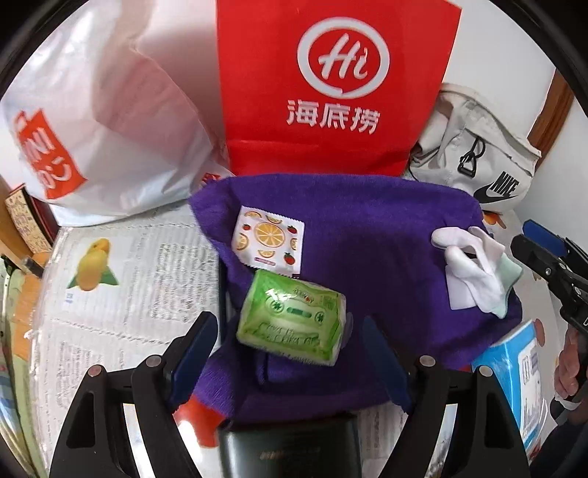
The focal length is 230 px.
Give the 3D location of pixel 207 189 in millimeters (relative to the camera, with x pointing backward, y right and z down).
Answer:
(-195, -77, -61)

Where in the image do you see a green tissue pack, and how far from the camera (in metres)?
(290, 318), 0.148 metres

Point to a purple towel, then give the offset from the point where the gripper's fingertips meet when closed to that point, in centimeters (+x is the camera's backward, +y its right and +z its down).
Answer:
(367, 228), offset (-10.2, 8.4, -6.4)

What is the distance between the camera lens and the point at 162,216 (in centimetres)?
22.0

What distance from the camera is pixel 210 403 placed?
4.41 inches

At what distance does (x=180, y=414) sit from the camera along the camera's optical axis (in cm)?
12.8

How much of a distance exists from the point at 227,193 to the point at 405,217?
20.6 centimetres

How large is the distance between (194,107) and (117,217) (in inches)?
5.73

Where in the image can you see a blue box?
(515, 371)

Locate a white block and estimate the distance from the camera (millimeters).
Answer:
(459,294), 182 millimeters

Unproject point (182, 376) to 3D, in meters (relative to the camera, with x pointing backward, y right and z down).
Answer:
(-0.068, -0.040, 0.045)

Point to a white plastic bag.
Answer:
(103,128)

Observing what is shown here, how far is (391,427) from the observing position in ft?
0.447

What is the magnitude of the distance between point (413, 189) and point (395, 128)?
0.080m

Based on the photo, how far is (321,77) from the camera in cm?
15.7

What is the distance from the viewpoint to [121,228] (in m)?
0.206

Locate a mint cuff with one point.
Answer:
(508, 275)

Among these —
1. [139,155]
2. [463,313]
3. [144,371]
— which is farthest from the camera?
[463,313]

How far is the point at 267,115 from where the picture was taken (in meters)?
0.194

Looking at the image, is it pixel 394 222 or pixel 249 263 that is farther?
pixel 394 222

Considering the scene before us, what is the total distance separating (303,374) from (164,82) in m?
0.275

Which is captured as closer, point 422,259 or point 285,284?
point 285,284

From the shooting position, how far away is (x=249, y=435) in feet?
0.281
